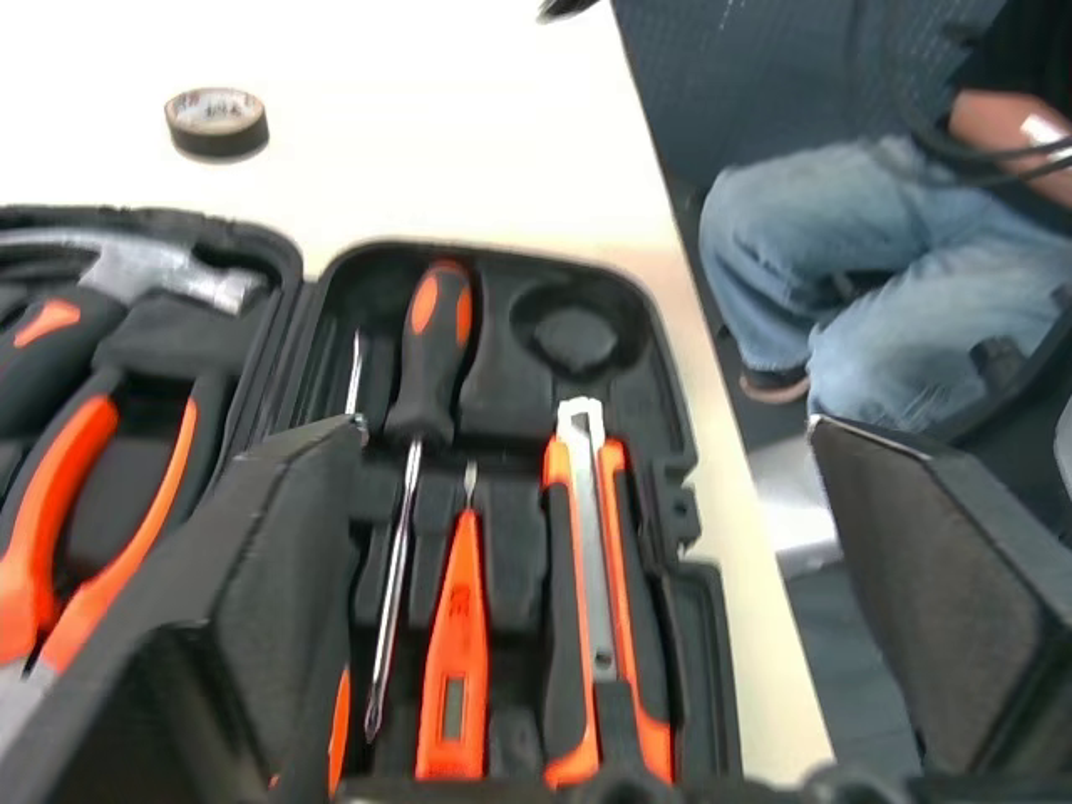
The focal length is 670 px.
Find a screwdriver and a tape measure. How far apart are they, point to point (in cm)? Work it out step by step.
Screwdriver: at (438, 327), depth ≈ 25.4 cm
Tape measure: at (213, 121), depth ≈ 34.5 cm
Gap in the image plane ≈ 17.8 cm
Depth gap = 34.5 - 25.4 = 9.1 cm
Total distance = √(gap in the image plane² + depth gap²) = √(17.8² + 9.1²) = 20.0 cm
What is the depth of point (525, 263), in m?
0.286
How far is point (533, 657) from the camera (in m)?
0.197
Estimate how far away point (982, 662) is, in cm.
6.6
